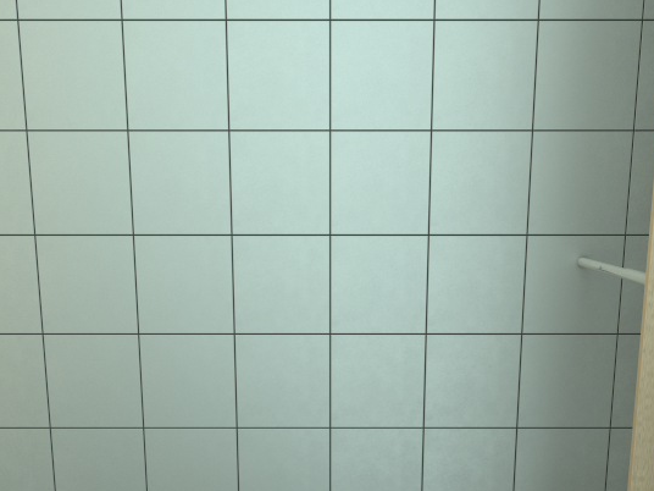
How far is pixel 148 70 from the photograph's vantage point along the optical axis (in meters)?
3.49

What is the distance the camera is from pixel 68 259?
352 centimetres

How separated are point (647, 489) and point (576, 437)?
0.86 metres

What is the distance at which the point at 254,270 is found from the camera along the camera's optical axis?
11.5ft

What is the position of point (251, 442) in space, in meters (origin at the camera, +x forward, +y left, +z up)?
(3.54, 0.26, -0.67)

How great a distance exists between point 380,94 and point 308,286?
25.1 inches

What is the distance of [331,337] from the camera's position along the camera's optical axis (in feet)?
11.6

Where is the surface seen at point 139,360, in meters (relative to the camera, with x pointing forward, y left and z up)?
(3.53, 0.64, -0.39)

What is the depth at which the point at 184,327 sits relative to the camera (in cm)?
353

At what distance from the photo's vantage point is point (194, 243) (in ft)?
11.5

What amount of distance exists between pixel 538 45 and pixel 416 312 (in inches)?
35.3

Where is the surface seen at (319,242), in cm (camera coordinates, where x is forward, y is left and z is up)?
(351, 3, 0)

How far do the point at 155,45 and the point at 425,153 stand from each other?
2.98ft

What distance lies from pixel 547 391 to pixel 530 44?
3.61ft

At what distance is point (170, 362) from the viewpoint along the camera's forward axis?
3.53 m

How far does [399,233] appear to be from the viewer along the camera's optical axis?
138 inches

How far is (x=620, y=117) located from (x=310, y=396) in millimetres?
1336

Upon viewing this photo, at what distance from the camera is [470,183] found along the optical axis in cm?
350
